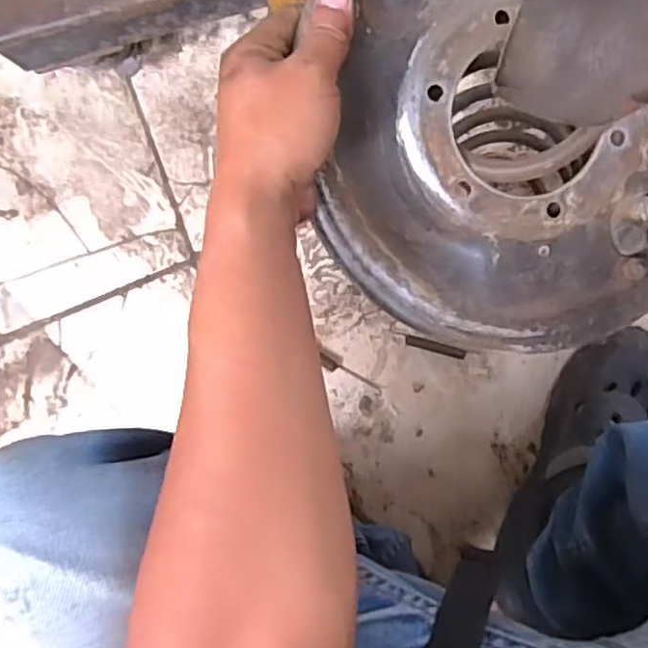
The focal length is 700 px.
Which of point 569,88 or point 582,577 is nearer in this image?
point 569,88

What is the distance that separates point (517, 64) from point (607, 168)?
8.3cm

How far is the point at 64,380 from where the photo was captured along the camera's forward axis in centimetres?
75.0

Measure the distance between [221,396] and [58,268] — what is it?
1.692 ft

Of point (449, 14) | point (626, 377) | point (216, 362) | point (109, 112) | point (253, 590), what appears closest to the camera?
point (253, 590)

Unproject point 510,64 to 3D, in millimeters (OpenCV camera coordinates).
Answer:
(106, -147, 376)

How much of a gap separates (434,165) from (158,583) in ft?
0.818

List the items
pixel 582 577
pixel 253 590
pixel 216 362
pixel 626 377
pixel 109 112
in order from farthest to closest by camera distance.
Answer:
pixel 109 112, pixel 626 377, pixel 582 577, pixel 216 362, pixel 253 590

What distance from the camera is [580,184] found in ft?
1.310

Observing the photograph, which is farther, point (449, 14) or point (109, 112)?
point (109, 112)

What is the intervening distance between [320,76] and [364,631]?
264 millimetres

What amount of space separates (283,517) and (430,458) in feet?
1.415

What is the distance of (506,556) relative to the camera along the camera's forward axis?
0.621 m

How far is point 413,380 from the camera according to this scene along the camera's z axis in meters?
0.697

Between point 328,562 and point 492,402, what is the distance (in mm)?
429

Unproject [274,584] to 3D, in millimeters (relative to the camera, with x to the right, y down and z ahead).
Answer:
(-17, 96, 278)

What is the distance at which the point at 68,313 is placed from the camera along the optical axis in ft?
2.508

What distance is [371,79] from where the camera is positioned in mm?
385

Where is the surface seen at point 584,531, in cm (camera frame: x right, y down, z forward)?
(19.0, 14.7, 51.2)

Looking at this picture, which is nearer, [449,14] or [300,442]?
[300,442]

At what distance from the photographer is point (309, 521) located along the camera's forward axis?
29.0 cm

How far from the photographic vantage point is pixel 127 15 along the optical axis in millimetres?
583

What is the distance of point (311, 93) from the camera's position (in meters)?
0.324
